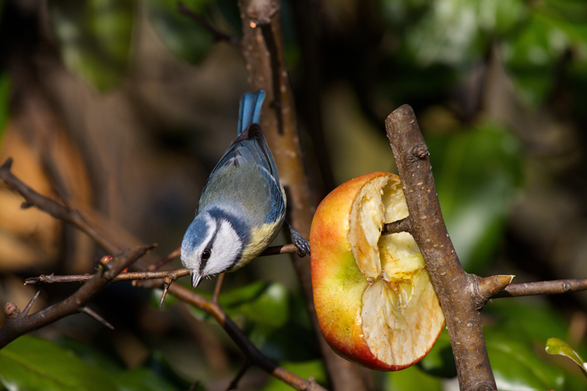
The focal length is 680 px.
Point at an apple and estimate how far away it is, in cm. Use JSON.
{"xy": [371, 276], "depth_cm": 23.2}
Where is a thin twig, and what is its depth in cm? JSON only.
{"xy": [440, 252], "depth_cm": 21.1}
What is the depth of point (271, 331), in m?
0.314
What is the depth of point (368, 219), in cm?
23.4
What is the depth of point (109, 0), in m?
0.344
